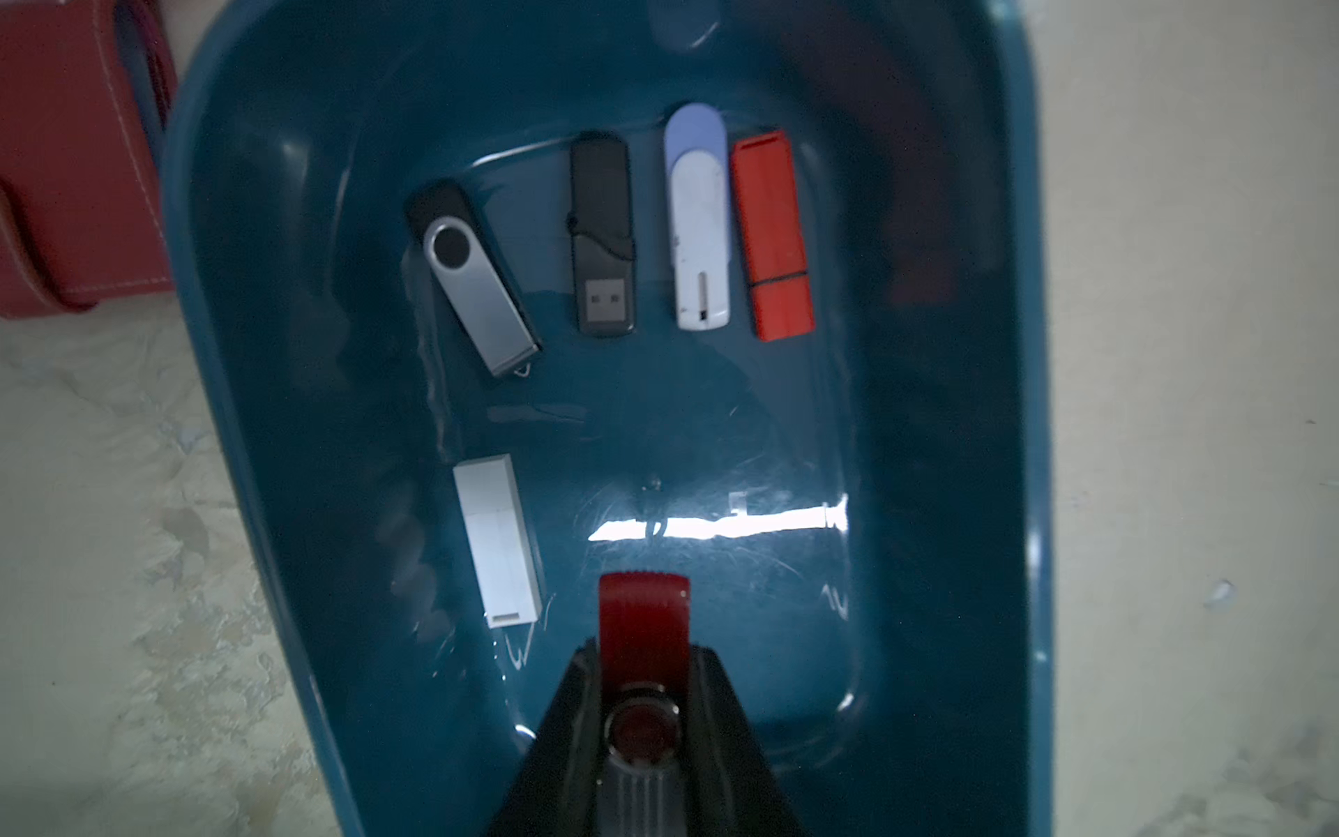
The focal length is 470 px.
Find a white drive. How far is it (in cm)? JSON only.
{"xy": [500, 540], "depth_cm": 15.9}
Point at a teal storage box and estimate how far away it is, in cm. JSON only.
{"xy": [949, 435], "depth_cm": 11.1}
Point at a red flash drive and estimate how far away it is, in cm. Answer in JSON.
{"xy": [644, 616], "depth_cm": 8.0}
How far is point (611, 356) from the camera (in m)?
0.154
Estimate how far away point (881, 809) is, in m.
0.148
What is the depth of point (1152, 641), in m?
0.169
